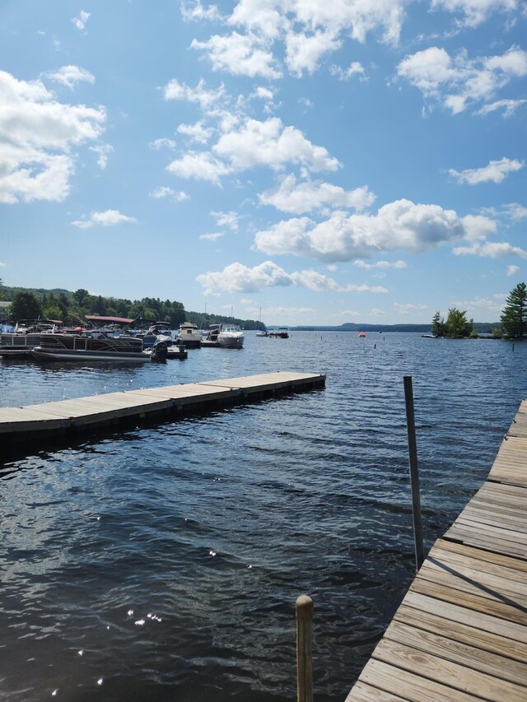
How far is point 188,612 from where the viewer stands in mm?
5594

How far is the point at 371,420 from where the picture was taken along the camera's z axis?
1886 centimetres

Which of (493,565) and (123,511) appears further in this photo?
(123,511)

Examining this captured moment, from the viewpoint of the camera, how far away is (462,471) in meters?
11.8

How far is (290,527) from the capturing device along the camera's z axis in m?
8.10

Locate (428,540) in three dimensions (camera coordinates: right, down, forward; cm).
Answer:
(291, 334, 770)

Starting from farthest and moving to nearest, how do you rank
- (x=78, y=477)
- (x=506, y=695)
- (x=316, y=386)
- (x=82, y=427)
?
(x=316, y=386), (x=82, y=427), (x=78, y=477), (x=506, y=695)

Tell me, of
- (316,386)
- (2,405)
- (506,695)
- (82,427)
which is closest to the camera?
(506,695)

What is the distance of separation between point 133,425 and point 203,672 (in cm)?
1223

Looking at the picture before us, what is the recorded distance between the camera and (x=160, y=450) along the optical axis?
1320cm

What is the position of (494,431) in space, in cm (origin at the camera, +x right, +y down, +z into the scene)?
(898, 314, 1698)

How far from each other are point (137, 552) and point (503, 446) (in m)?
9.27

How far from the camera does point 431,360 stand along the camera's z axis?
200 ft

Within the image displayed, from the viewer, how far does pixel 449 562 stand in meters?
5.26

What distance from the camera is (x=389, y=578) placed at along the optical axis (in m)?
6.46

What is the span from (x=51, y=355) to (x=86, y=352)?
3.35 metres

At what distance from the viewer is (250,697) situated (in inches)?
172

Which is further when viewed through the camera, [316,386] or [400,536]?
[316,386]

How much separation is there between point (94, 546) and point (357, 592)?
4.25 metres

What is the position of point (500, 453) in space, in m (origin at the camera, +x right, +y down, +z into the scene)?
(5.73, 2.47, 10.58)

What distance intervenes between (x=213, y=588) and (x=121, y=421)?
1078 cm

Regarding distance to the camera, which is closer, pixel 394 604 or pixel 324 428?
pixel 394 604

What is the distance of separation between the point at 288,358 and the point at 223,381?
41.4 m
